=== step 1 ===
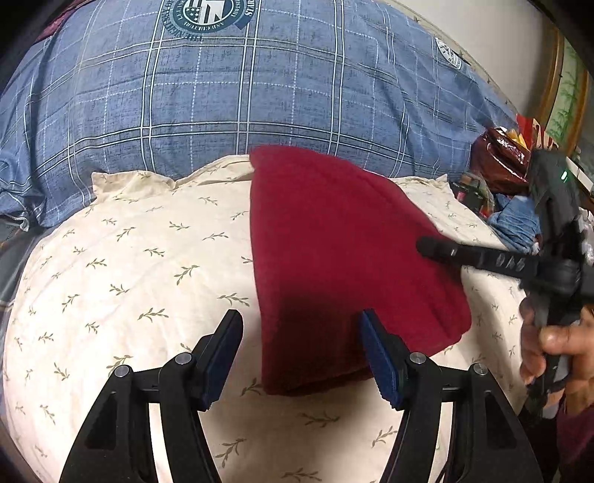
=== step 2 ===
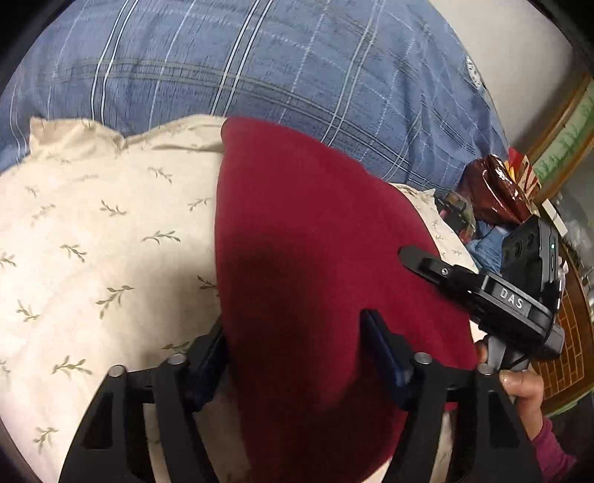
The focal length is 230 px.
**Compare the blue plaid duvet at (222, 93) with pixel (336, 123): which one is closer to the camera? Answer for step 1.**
The blue plaid duvet at (222, 93).

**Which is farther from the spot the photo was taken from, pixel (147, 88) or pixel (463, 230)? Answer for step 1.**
Pixel (463, 230).

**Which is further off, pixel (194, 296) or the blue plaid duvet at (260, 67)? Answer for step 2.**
The blue plaid duvet at (260, 67).

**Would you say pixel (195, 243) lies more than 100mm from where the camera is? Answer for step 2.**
Yes.

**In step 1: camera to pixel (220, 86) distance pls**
262mm.

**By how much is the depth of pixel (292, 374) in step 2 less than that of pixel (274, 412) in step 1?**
35mm.

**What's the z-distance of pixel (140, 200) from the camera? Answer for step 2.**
143mm.

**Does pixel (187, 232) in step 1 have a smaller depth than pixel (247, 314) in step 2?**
No.

